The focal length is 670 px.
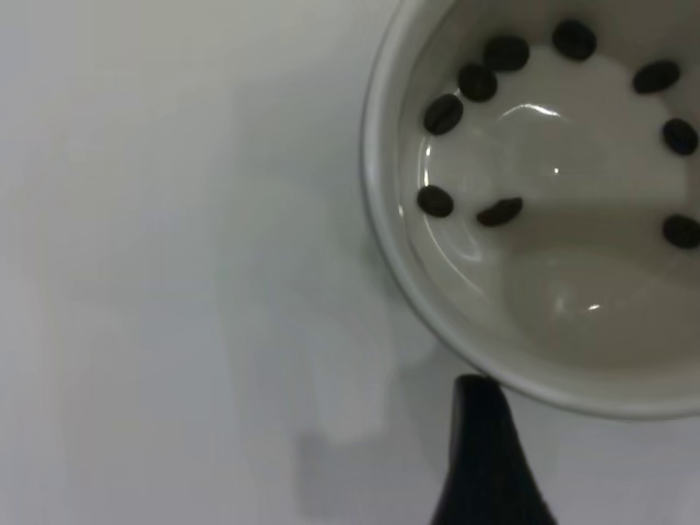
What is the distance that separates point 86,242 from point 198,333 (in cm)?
5.1

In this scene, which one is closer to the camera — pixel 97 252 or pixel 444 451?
pixel 444 451

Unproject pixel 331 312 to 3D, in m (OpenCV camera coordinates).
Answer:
(-0.008, 0.013, 0.210)

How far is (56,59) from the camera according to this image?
0.229 meters

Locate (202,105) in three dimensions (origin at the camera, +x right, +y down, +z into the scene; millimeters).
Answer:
(-50, -54, 220)

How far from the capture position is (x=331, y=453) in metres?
0.211

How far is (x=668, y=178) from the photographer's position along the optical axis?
0.626 ft

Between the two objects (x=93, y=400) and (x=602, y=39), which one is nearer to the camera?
(x=602, y=39)

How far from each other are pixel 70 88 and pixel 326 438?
14.5cm

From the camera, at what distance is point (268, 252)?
21.4 centimetres

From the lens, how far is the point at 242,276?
0.217 m

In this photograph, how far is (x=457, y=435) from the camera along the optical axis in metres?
0.102

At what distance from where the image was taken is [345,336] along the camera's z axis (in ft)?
0.686

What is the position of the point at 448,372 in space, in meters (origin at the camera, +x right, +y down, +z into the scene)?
(0.028, 0.031, 0.203)

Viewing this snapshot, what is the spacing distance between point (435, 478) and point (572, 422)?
0.044 m

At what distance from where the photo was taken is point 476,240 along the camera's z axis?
201 millimetres

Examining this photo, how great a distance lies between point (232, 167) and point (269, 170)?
0.043 ft

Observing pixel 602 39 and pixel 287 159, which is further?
pixel 287 159

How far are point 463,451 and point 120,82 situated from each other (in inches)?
7.18

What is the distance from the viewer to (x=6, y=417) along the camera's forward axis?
0.237 m

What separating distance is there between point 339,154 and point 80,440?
0.132m
